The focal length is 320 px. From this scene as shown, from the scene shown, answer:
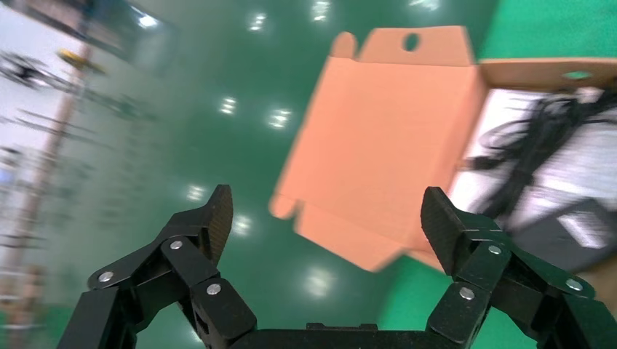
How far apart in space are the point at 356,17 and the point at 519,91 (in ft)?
0.974

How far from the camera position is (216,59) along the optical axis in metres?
0.806

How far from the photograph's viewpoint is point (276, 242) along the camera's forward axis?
540 millimetres

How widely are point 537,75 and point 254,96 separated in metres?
0.491

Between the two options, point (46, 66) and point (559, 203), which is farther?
point (46, 66)

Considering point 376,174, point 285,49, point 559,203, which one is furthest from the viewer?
point 285,49

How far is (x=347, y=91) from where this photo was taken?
1.551 ft

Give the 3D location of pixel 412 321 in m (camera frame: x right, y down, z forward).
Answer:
(0.123, 0.171, 0.375)

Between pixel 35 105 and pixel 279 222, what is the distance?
4057 mm

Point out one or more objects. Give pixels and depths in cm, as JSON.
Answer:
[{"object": "lid", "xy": [377, 145], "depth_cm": 41.6}]

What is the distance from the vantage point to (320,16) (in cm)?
59.3

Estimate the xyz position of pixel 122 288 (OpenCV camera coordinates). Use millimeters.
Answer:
(-55, 33, 93)

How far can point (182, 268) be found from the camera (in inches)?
3.76

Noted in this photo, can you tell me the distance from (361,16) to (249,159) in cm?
32.9

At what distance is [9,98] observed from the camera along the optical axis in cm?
320.2

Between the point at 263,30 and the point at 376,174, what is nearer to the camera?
the point at 376,174

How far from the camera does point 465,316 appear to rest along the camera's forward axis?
0.254ft

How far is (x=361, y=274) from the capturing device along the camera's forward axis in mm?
430
